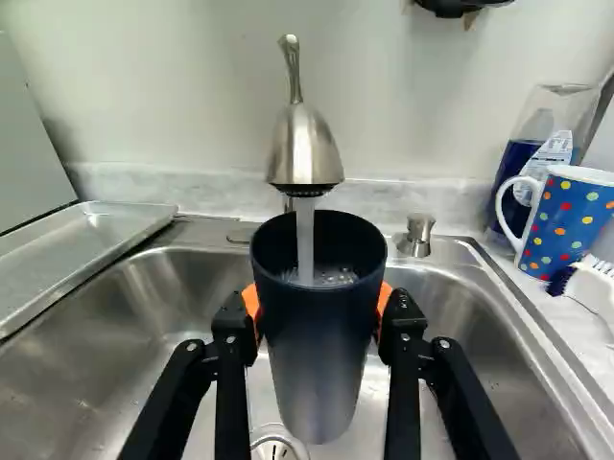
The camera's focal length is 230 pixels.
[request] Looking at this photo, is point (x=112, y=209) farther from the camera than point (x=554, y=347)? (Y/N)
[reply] Y
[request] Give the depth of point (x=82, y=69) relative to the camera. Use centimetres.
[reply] 40.6 cm
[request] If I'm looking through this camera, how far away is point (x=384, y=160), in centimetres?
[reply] 42.6 cm
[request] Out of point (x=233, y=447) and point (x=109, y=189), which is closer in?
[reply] Point (x=233, y=447)
